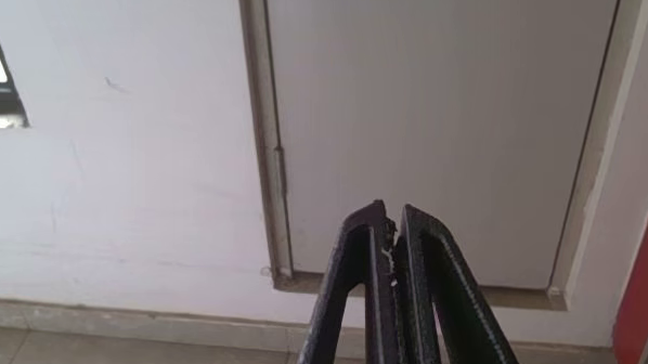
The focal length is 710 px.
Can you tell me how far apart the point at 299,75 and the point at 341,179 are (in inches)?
8.21

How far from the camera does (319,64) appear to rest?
3.694ft

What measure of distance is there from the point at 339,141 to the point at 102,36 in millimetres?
409

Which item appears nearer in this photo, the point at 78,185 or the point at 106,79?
the point at 106,79

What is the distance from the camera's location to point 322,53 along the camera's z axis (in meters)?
1.115

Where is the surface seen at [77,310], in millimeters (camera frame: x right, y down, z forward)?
(-536, 278, 1510)

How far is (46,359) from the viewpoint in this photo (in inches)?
58.86

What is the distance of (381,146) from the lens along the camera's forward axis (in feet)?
3.936

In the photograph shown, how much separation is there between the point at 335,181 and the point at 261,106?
189mm

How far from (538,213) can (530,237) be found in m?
0.055

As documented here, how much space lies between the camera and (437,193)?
1.242 metres

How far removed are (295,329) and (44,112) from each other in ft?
2.095

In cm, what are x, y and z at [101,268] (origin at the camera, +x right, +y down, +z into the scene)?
(-45.6, 17.6, 143.1)

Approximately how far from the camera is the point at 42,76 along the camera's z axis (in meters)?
1.173

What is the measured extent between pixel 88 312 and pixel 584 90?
108.4 centimetres

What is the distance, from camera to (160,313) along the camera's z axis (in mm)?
1489

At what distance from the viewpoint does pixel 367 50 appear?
1101mm

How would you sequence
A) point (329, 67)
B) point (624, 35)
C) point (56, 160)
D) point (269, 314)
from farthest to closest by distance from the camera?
point (269, 314) > point (56, 160) > point (329, 67) > point (624, 35)

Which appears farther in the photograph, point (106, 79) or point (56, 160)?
point (56, 160)

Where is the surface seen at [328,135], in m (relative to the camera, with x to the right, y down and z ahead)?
(0.007, -0.076, 1.203)

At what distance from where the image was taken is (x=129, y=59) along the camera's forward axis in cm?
113.1

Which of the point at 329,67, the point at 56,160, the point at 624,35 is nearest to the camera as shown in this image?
the point at 624,35

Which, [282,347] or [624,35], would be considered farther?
[282,347]
